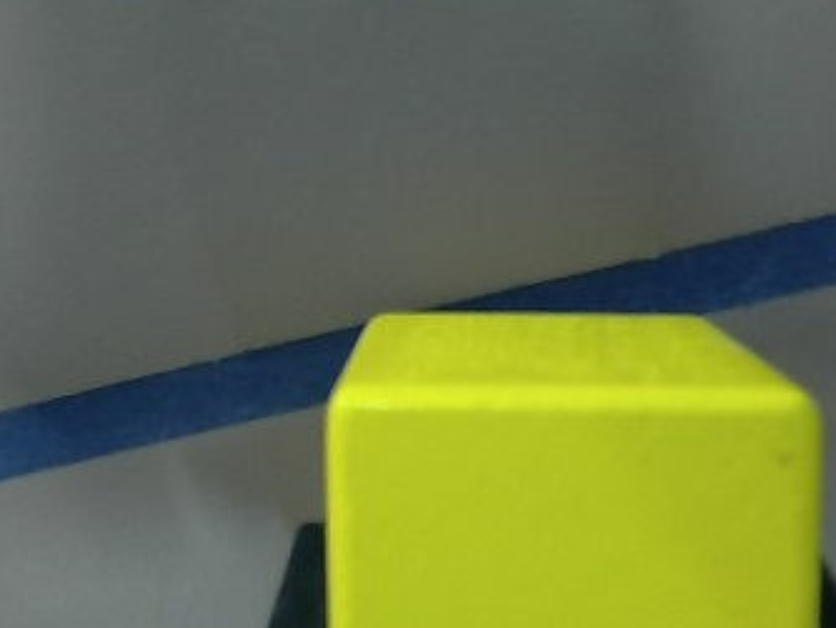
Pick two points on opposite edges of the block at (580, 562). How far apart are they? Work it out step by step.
Physical size ≈ 4.8 cm
Edges: (329, 562), (819, 562)
Apparent size = 819 − 329 = 490 px
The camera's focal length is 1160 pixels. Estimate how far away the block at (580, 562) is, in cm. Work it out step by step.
Distance = focal length × physical size / apparent size = 1160 × 4.8 / 490 = 11.4 cm
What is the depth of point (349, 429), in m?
0.113
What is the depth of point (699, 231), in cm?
16.8
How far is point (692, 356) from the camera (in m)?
0.130
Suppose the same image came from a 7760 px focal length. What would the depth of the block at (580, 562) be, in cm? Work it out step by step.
Distance = focal length × physical size / apparent size = 7760 × 4.8 / 490 = 76.0 cm
